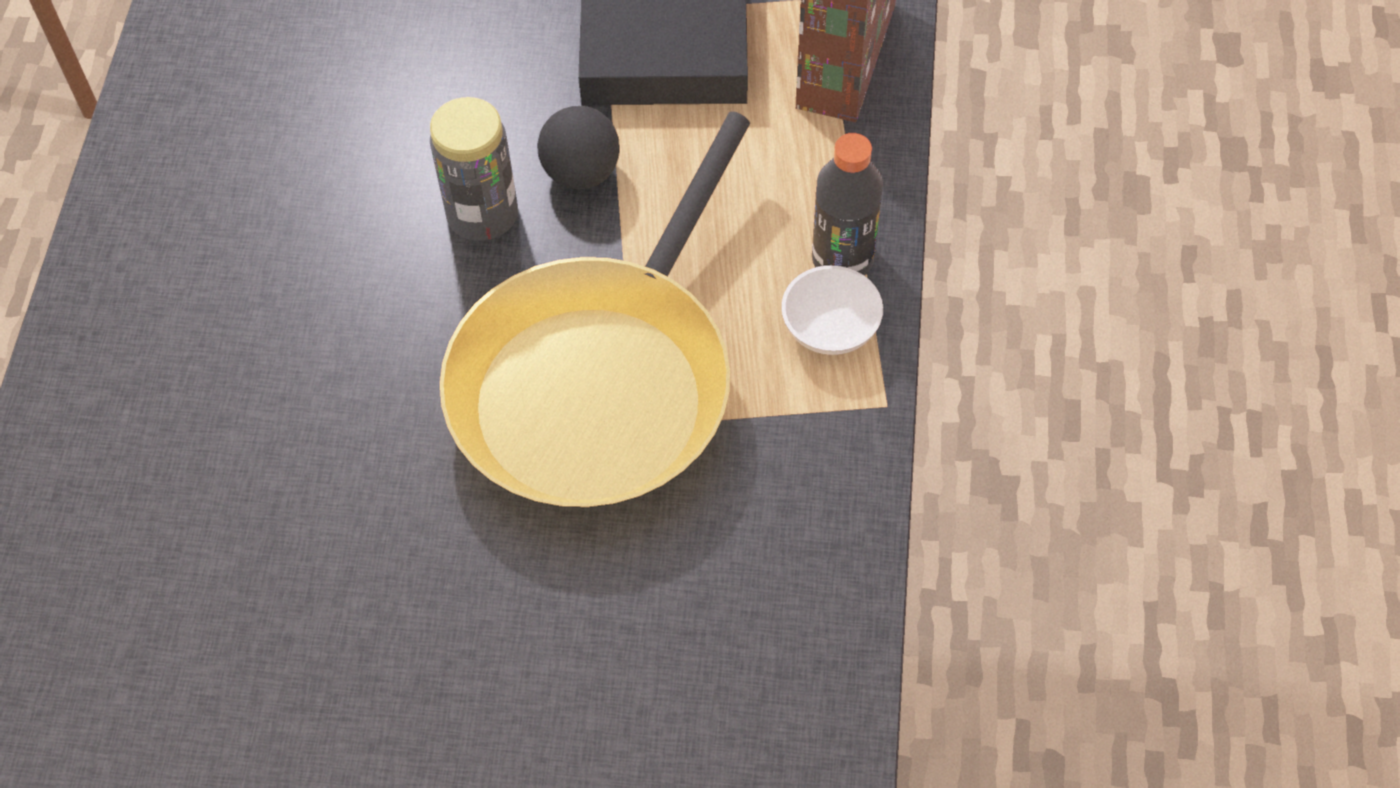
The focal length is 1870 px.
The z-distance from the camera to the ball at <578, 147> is 1.6m.
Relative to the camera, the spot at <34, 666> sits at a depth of 1.5m.
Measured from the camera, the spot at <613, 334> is 1.6m away.
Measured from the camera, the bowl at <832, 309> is 1.6m away.
